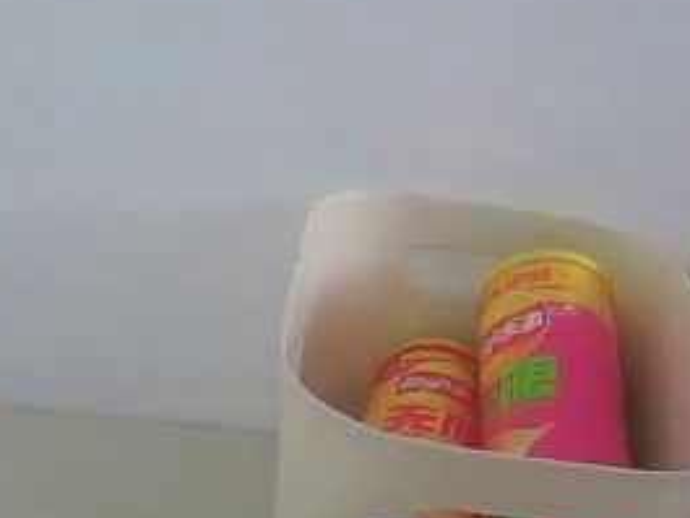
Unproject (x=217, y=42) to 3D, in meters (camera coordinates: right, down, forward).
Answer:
(-0.058, -0.100, 0.608)

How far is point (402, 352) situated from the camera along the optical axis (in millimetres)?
643

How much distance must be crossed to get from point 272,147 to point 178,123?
0.045 meters

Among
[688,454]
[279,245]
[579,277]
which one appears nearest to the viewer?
[688,454]

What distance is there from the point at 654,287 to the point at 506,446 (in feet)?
0.397

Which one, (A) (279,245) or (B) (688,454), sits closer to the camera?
(B) (688,454)

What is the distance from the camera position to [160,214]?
64.5cm

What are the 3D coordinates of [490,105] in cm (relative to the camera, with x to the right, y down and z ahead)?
(7.0, -7.4, 61.4)

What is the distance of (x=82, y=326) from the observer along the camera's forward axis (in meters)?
0.669

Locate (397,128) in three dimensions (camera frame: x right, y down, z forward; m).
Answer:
(0.025, -0.063, 0.621)

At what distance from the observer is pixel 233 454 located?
2.185ft

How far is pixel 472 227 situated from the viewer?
63.4 cm

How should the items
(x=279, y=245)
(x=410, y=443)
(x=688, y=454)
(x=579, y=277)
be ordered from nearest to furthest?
(x=410, y=443), (x=688, y=454), (x=579, y=277), (x=279, y=245)

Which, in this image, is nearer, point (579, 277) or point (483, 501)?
point (483, 501)

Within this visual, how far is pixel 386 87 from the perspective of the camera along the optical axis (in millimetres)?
612

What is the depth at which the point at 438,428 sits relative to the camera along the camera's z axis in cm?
56.6

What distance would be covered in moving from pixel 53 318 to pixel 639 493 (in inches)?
14.07

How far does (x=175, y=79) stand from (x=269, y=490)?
204mm

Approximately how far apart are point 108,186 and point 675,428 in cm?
29.7

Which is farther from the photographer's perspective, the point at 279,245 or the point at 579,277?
the point at 279,245

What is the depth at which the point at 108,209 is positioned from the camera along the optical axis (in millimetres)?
645

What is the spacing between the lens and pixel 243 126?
2.050 feet

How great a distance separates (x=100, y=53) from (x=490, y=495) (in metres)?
0.308
